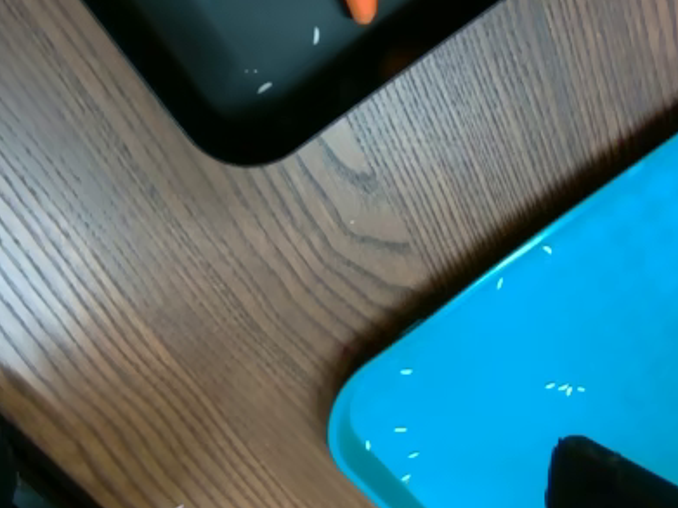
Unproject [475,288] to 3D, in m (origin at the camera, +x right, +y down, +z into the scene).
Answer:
(0.064, 0.016, 0.273)

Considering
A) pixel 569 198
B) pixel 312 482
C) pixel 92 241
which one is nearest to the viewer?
pixel 92 241

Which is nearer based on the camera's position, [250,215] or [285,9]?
[285,9]

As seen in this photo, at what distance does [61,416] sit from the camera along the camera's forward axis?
25.6 centimetres

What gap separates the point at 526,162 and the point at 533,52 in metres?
0.046

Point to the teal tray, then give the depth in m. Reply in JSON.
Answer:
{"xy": [628, 344], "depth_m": 0.311}

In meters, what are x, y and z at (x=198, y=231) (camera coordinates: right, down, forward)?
(-0.060, -0.010, 0.236)

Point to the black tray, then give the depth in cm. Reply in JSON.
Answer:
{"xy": [245, 49], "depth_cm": 20.9}

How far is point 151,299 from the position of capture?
9.58 inches

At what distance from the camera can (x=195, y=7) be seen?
0.199 m

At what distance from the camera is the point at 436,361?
0.940 ft

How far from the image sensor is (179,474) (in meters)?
0.285

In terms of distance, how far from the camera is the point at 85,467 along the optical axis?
271mm

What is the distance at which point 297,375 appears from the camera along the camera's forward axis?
277 millimetres

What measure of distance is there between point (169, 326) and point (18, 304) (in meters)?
0.065

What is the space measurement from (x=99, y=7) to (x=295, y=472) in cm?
24.1

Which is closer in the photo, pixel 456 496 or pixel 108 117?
pixel 108 117

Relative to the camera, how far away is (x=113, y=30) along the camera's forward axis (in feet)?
0.611
